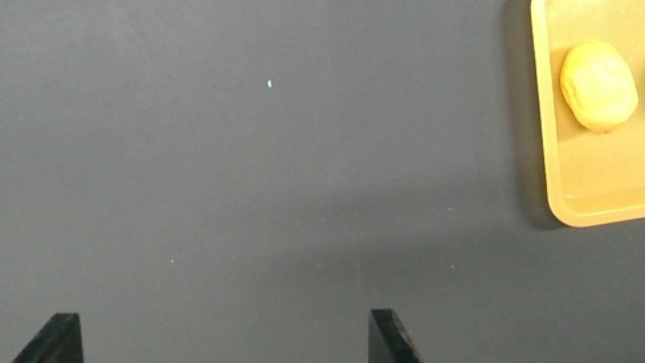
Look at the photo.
How long is it, the potato near (x=597, y=85) in inches? A rough figure will do. 3
Give the depth of the tray near (x=587, y=187) relative to the camera. I need it in inches. A rough figure will do. 21
In this picture, how far from the camera is the potato near (x=597, y=85) in inches? A rough figure will do. 19
